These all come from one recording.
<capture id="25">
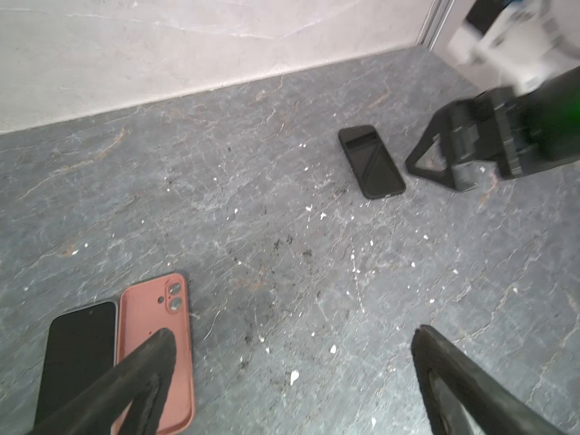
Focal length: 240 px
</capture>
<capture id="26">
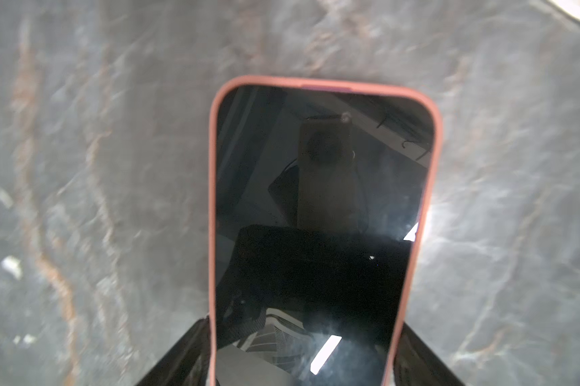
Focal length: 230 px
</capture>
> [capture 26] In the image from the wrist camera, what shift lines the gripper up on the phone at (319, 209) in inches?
right 0.3 and up 1.8
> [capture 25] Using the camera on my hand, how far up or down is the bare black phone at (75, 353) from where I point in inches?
down 6.5
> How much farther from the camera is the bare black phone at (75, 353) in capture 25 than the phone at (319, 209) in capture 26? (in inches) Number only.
6.9
